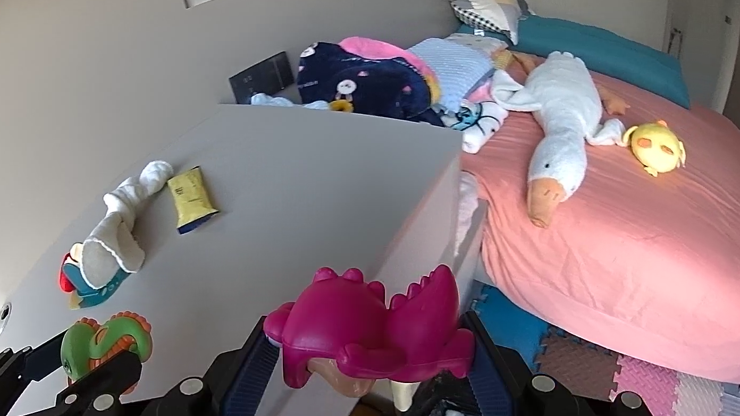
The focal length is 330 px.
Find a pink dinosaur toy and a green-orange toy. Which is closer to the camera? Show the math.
Pink dinosaur toy: pixel (341, 319), depth ~ 9.3 cm
Green-orange toy: pixel (99, 340), depth ~ 12.4 cm
Depths: 9.3 < 12.4
Closer to the camera: pink dinosaur toy
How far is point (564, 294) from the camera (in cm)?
76.4
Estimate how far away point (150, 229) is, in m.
0.322
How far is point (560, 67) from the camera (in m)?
0.841
